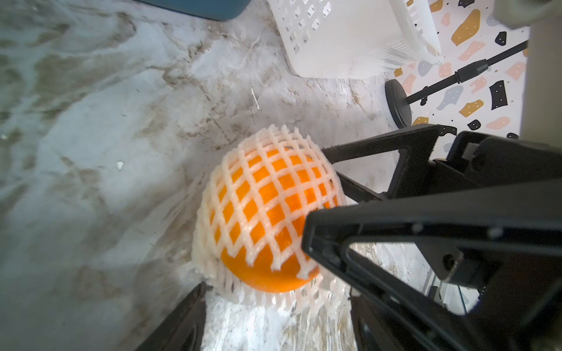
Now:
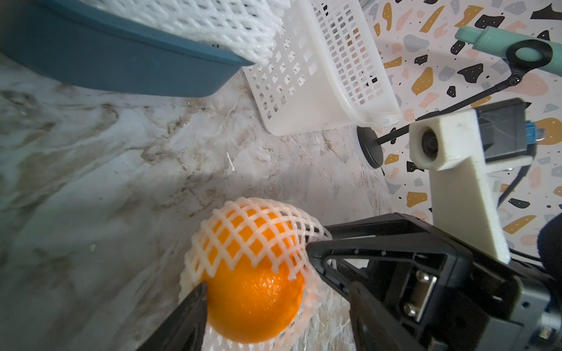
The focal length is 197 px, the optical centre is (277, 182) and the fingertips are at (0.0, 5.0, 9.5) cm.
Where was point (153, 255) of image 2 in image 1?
[181, 182]
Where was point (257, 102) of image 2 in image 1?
[282, 37]
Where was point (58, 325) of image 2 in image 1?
[92, 236]
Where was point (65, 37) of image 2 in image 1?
out of view
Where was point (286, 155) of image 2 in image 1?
[312, 101]
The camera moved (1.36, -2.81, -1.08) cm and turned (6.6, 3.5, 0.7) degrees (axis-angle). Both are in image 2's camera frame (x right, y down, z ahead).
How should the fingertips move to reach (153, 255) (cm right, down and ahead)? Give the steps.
Same point in image 1: (181, 182)
Lens distortion: small, but non-square pixels can throw off triangulation
Depth ≈ 12.1 cm
Right of the camera ≈ -7.6 cm
Down from the camera ≈ 4.2 cm
From the fingertips = (right, down, depth) - fingertips = (-7.6, 4.2, 12.1) - (0.0, 5.0, 9.5) = (-7.6, -0.8, 2.6) cm
Between the fingers? no
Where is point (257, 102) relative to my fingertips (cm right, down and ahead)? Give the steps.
Same point in image 1: (282, 37)
Lens distortion: small
With the camera's turn undone = (282, 37) rotated by (-6.6, -3.5, -0.7) degrees = (269, 69)
Disparity in y = 69 - 102 = -33 px
Pixels from centre = 69 - 182 = -113 px
Depth = (focal length · move down - pixels from centre · move ahead) / disparity = (197 · (-2.81) - (-113) · (-1.08)) / (-33) = (-553.57 - 122.04) / (-33) = -675.61 / (-33) = 20.5 cm
Right of the camera ≈ -2.1 cm
Down from the camera ≈ -7.7 cm
From the fingertips = (right, down, depth) - fingertips = (-2.1, -7.7, 20.5) - (0.0, 5.0, 9.5) = (-2.1, -12.7, 11.0) cm
Between the fingers? no
